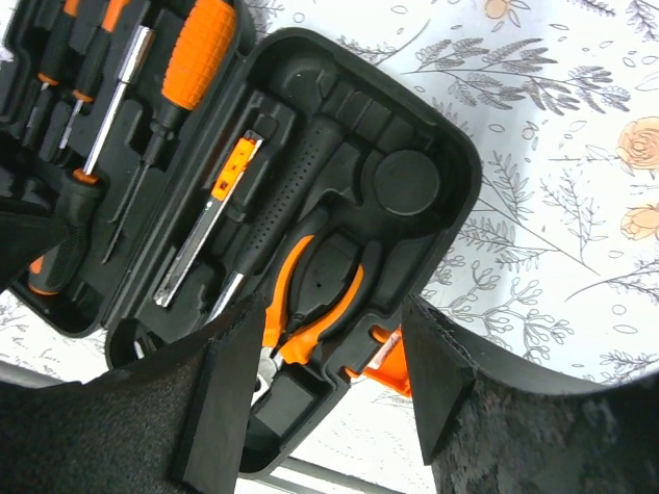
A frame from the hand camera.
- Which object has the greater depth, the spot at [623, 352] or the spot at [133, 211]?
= spot at [133, 211]
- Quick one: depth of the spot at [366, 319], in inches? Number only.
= 8.5
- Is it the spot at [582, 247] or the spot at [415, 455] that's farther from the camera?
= spot at [415, 455]
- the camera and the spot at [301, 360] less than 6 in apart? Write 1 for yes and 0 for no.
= 0
